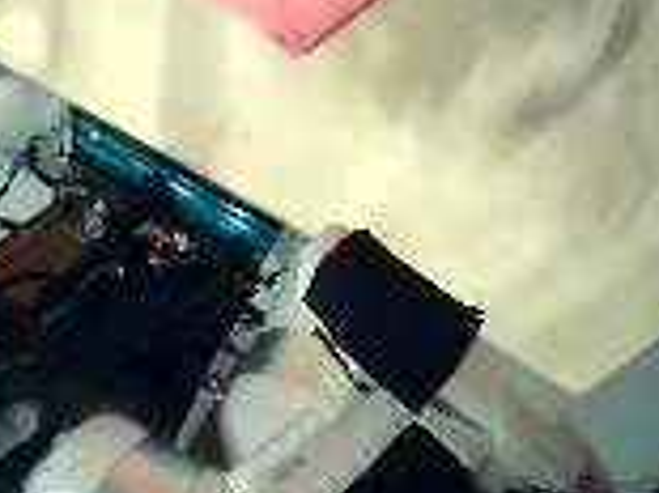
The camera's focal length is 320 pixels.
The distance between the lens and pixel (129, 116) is 23.8 centimetres.
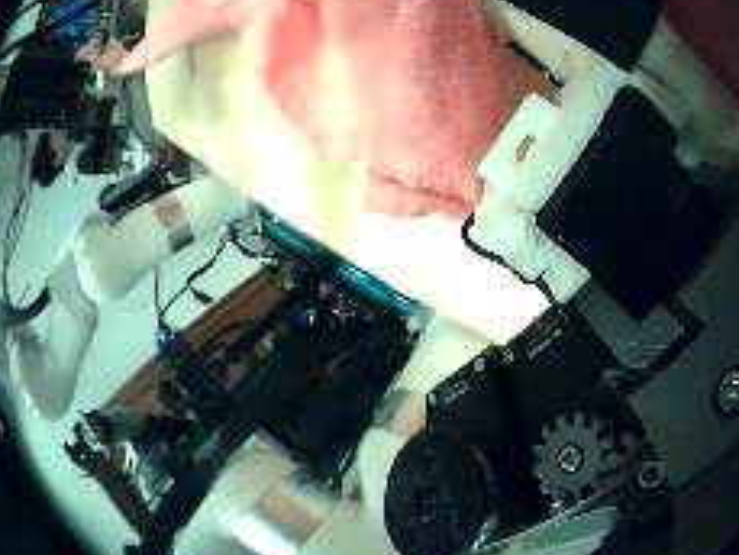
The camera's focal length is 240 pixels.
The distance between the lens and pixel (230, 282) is 166.4 centimetres.
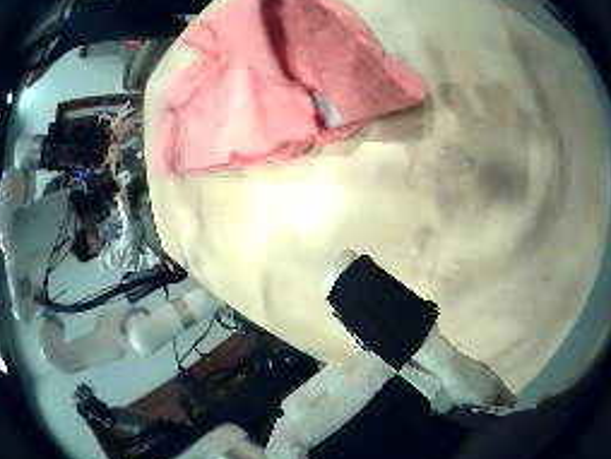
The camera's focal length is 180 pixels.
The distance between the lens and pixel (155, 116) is 42.9 centimetres.
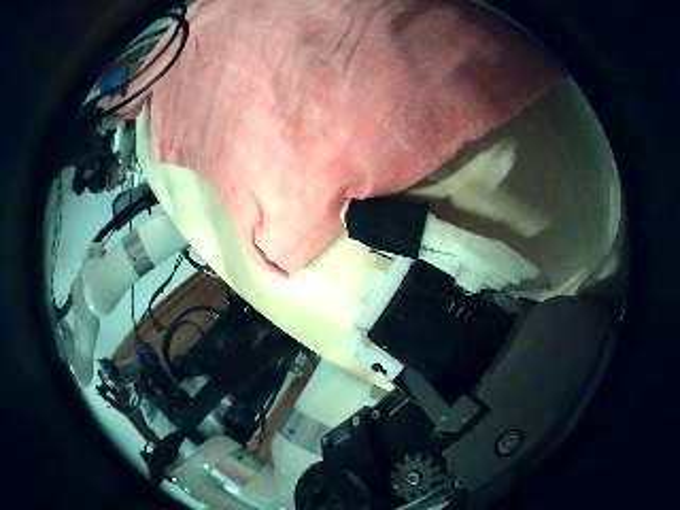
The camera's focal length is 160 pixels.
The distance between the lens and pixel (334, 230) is 7.4 centimetres.
